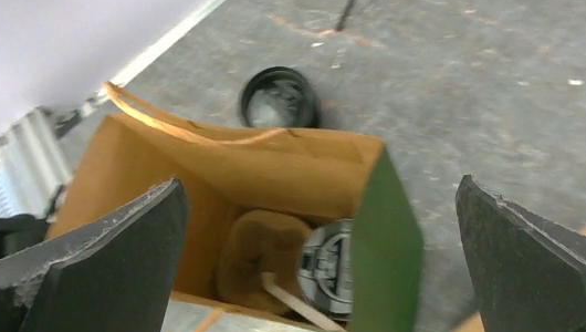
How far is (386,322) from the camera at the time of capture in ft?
1.187

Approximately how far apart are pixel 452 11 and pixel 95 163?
0.470 m

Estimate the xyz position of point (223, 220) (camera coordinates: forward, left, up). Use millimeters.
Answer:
(518, 72, -57)

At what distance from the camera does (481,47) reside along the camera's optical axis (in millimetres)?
568

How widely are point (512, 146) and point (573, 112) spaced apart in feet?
0.252

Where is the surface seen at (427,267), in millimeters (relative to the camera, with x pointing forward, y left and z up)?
(501, -142, -106)

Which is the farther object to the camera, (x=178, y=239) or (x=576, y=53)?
(x=576, y=53)

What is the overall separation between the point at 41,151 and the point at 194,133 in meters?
0.505

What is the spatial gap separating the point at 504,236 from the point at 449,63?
50.9 cm

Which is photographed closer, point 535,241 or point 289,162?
point 535,241

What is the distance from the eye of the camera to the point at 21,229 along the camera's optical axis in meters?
0.521

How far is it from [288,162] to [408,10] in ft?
1.205

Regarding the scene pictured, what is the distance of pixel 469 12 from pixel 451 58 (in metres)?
0.071

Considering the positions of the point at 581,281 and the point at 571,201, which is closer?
the point at 581,281

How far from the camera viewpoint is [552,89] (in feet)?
1.707

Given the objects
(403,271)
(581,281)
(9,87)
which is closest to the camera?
(581,281)

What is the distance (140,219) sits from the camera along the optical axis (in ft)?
0.383

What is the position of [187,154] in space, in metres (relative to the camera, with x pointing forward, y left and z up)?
(0.403, 0.086, 0.010)

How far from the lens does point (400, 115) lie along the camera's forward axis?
572mm

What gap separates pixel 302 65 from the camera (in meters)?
0.647

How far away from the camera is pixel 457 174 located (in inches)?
20.64

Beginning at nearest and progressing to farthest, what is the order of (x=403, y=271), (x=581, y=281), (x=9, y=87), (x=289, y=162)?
(x=581, y=281) < (x=289, y=162) < (x=403, y=271) < (x=9, y=87)

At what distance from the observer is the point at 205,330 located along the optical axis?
1.836 feet
